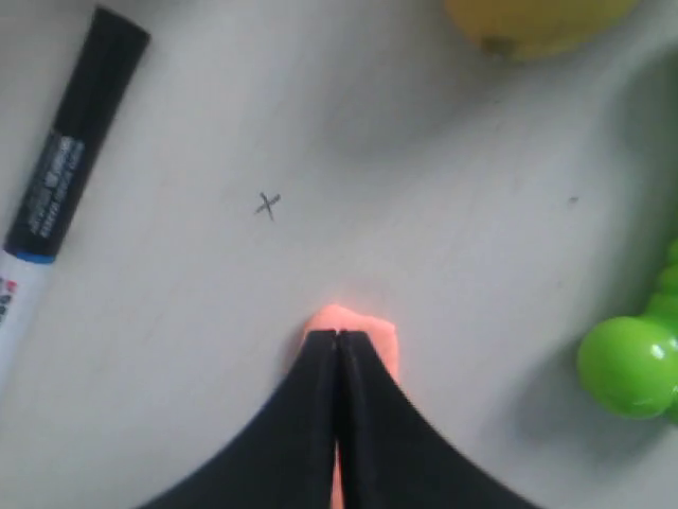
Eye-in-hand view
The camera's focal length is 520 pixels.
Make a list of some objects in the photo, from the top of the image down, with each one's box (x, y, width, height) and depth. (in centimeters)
1. yellow fruit: [445, 0, 194, 60]; 13.5 cm
2. green plastic toy: [577, 241, 101, 183]; 16.5 cm
3. pink eraser: [304, 304, 95, 205]; 17.7 cm

